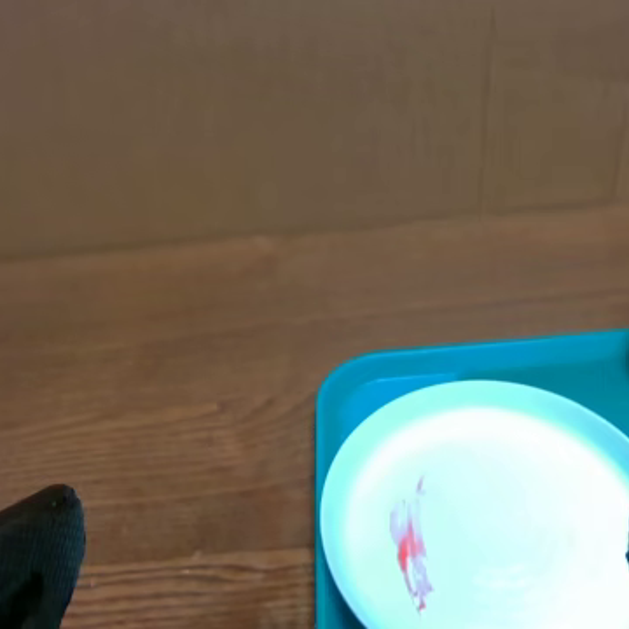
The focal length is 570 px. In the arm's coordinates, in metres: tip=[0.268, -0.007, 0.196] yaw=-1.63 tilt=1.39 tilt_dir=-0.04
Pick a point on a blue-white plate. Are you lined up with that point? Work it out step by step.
Blue-white plate: at (497, 507)
Where the gripper would land if lowered vertically: below the image
Gap right in the image ≈ 0.066 m
Gap up in the image ≈ 0.138 m
Image right, in the arm's axes = (cos(yaw), sin(yaw)) = (cos(-1.63), sin(-1.63)) = (-0.059, -0.998)
Image up, in the arm's axes = (-sin(yaw), cos(yaw)) = (0.998, -0.059)
Move = gap right × image right + gap up × image up = 0.066 × (-0.059, -0.998) + 0.138 × (0.998, -0.059) = (0.134, -0.074) m
Target = tip + move = (0.268, -0.007) + (0.134, -0.074) = (0.402, -0.081) m
Length of the move = √(0.134² + (-0.074)²) = 0.153 m
Lined up (within 0.02 m)? 0.153 ≥ 0.02, so no
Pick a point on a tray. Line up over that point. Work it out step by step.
Tray: at (357, 376)
Where the gripper would land if lowered vertically: below the image
Gap right in the image ≈ -0.014 m
Gap up in the image ≈ 0.248 m
Image right, in the arm's axes = (cos(yaw), sin(yaw)) = (cos(-1.63), sin(-1.63)) = (-0.059, -0.998)
Image up, in the arm's axes = (-sin(yaw), cos(yaw)) = (0.998, -0.059)
Move = gap right × image right + gap up × image up = -0.014 × (-0.059, -0.998) + 0.248 × (0.998, -0.059) = (0.248, -0.001) m
Target = tip + move = (0.268, -0.007) + (0.248, -0.001) = (0.516, -0.008) m
Length of the move = √(0.248² + (-0.001)²) = 0.248 m
Lined up before moving (within 0.02 m)? 0.248 ≥ 0.02, so no
